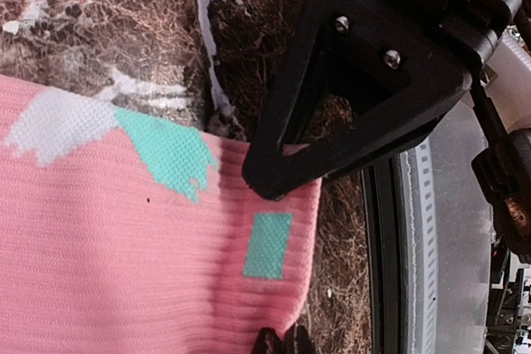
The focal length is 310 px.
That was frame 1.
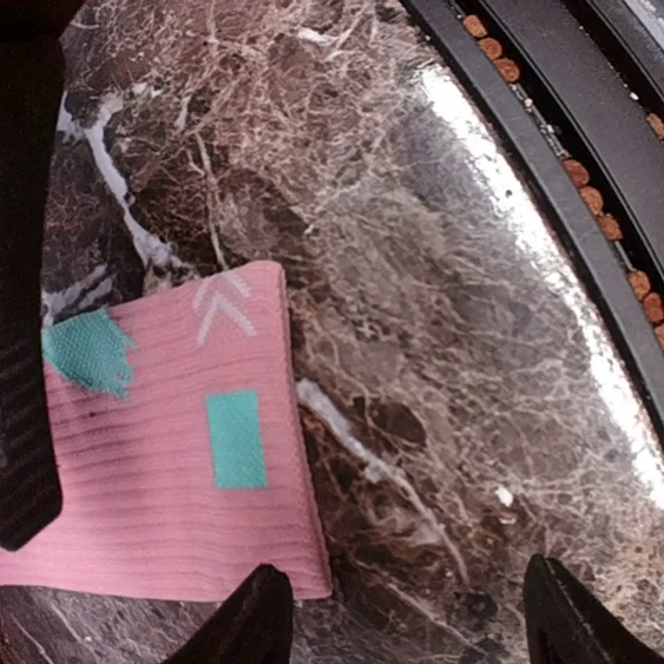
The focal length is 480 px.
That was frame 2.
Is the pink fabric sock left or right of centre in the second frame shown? left
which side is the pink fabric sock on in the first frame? left
